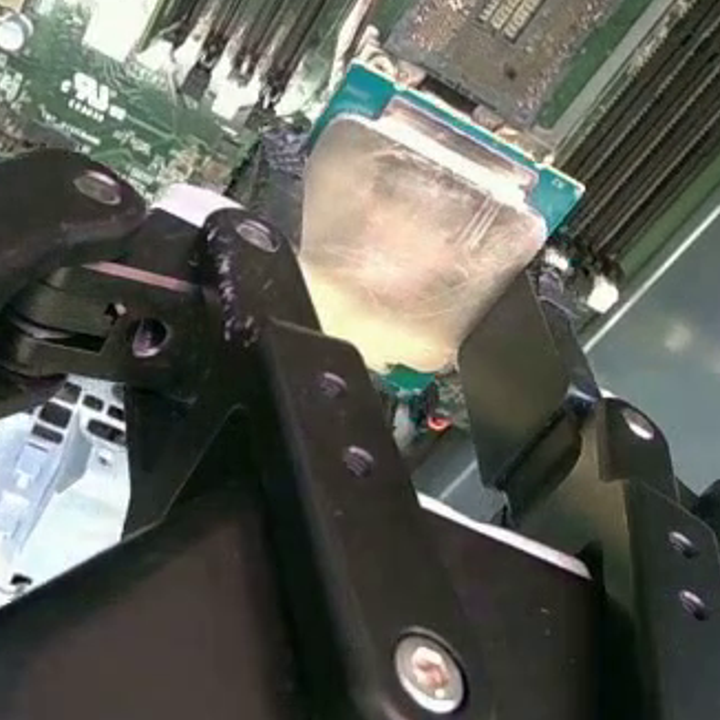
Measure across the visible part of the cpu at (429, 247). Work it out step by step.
Actual size ~ 4.0 cm
Endpoints: (304, 173), (500, 289)
Apparent size = sqrt((500 - 304)**2 + (289 - 173)**2) = 228 px
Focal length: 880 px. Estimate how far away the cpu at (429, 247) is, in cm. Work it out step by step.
Depth = focal length * actual size / apparent size = 880 * 4.0 / 228 = 15.4 cm
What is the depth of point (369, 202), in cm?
14.1
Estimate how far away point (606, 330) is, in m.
0.304
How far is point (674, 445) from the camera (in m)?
0.248
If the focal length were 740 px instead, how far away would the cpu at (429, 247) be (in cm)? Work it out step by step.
Depth = focal length * actual size / apparent size = 740 * 4.0 / 228 = 13.0 cm
